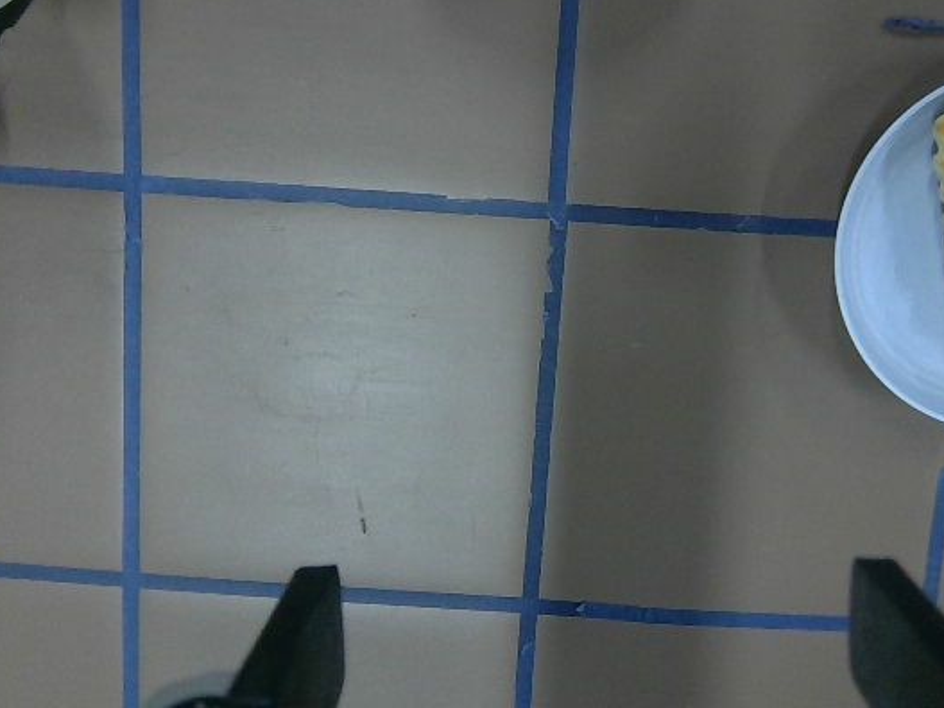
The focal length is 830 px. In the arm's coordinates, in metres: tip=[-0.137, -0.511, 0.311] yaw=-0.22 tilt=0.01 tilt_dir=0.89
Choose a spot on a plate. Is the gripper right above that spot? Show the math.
Plate: pixel (892, 285)
Going straight down, the gripper lands at: (548, 324)
Gap right in the picture: about 0.197 m
Gap up in the picture: about 0.019 m
Picture right, in the arm's axes = (cos(yaw), sin(yaw)) = (cos(-0.22), sin(-0.22)) = (0.976, -0.218)
Picture up, in the arm's axes = (-sin(yaw), cos(yaw)) = (0.218, 0.976)
Move = gap right * picture right + gap up * picture up = 0.197 * (0.976, -0.218) + 0.019 * (0.218, 0.976) = (0.196, -0.024) m
Goal = tip + move = (-0.137, -0.511) + (0.196, -0.024) = (0.059, -0.535) m
Distance to move = sqrt(0.196^2 + (-0.024)^2) = 0.197 m
Lined up (within 0.02 m)? 0.197 >= 0.02, so no
